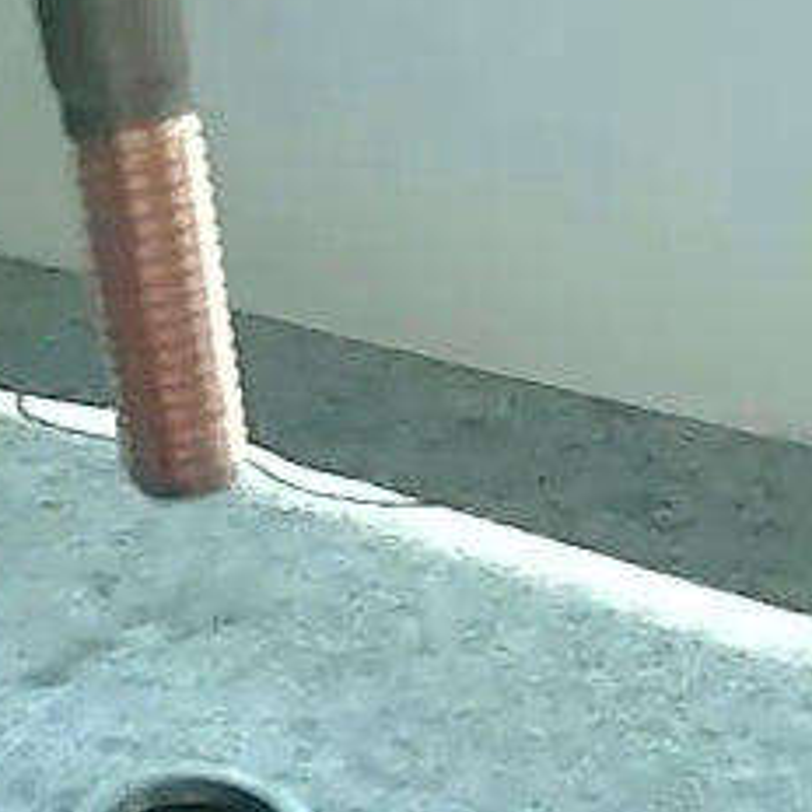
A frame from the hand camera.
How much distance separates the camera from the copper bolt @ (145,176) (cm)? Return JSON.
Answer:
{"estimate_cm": 10.3}
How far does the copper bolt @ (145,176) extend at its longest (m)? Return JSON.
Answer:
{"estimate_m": 0.025}
